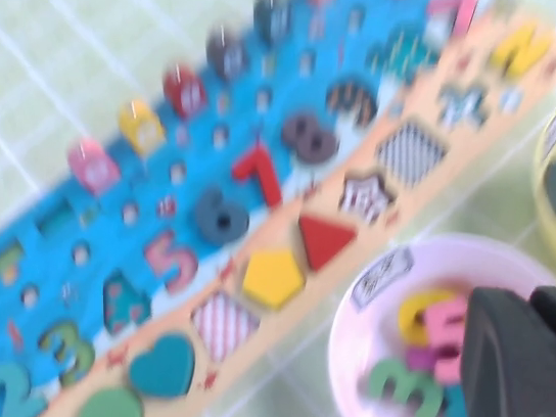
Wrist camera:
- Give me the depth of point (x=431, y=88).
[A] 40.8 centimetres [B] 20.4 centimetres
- [A]
